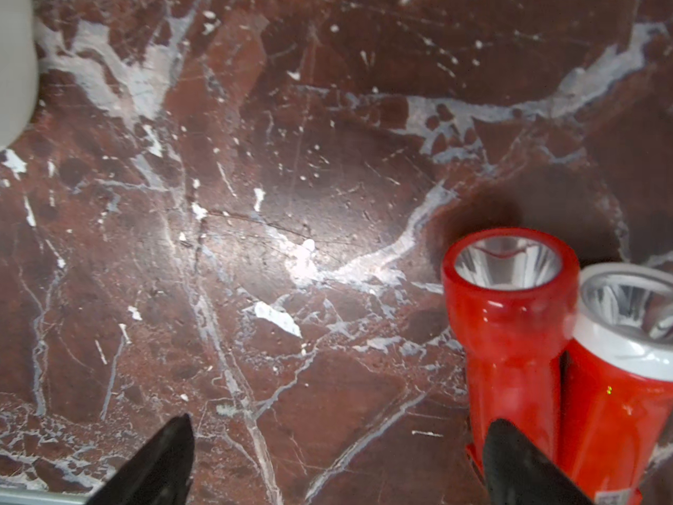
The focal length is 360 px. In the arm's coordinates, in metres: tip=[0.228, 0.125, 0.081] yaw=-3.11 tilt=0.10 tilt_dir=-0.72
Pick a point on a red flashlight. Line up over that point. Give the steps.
Red flashlight: pixel (650, 345)
Going straight down, the gripper lands at: (349, 278)
Gap right in the image ≈ 0.101 m
Gap up in the image ≈ 0.006 m (as if seen from straight overhead; perspective puts the point's pixel below the landing spot)
Image right, in the arm's axes = (cos(yaw), sin(yaw)) = (cos(-3.11), sin(-3.11)) = (-1.000, -0.032)
Image up, in the arm's axes = (-sin(yaw), cos(yaw)) = (0.032, -1.000)
Move = gap right * image right + gap up * image up = 0.101 * (-1.000, -0.032) + 0.006 * (0.032, -1.000) = (-0.101, -0.009) m
Goal = tip + move = (0.228, 0.125) + (-0.101, -0.009) = (0.127, 0.116) m
Distance to move = sqrt((-0.101)^2 + (-0.009)^2) = 0.101 m
Lined up before the move (within 0.02 m)? 0.101 >= 0.02, so no
